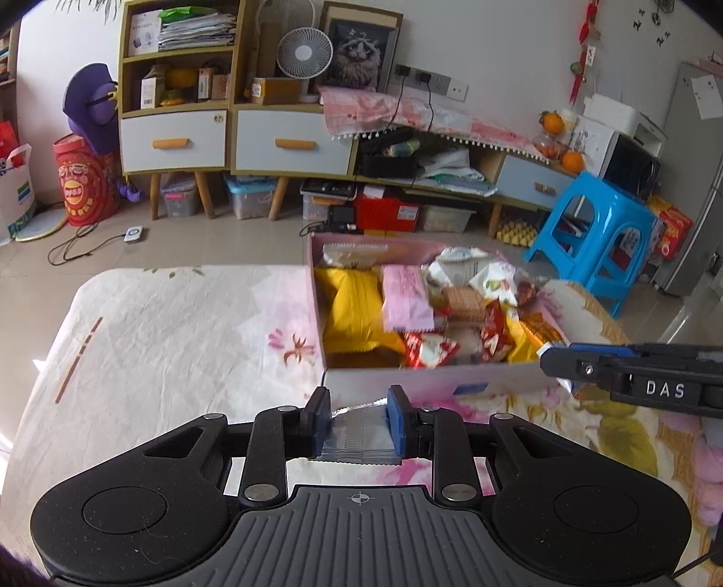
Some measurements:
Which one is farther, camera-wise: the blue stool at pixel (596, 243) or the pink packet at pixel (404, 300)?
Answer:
blue stool
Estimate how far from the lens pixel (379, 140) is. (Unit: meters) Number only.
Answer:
0.959
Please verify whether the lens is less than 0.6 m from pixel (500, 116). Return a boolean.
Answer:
false
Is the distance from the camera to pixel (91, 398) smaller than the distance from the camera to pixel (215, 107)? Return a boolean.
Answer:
true
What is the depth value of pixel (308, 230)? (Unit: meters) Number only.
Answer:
1.027
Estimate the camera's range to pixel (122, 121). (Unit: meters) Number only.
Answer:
0.722
